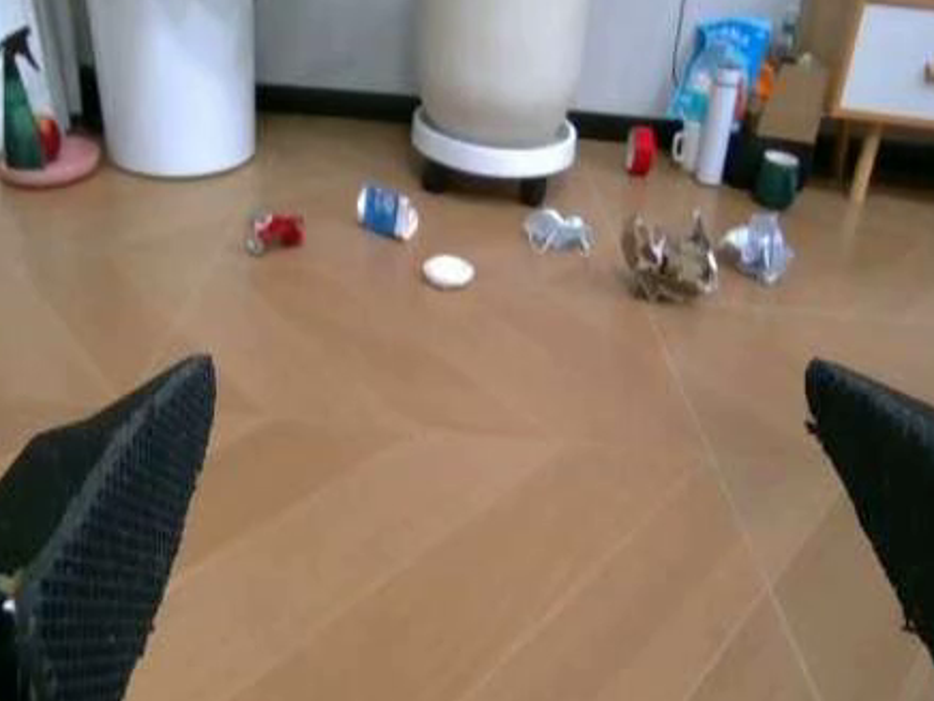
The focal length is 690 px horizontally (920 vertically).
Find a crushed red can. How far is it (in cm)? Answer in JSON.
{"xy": [268, 230], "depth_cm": 131.4}
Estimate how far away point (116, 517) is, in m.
0.082
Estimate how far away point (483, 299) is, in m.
1.260
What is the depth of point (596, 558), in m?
0.806
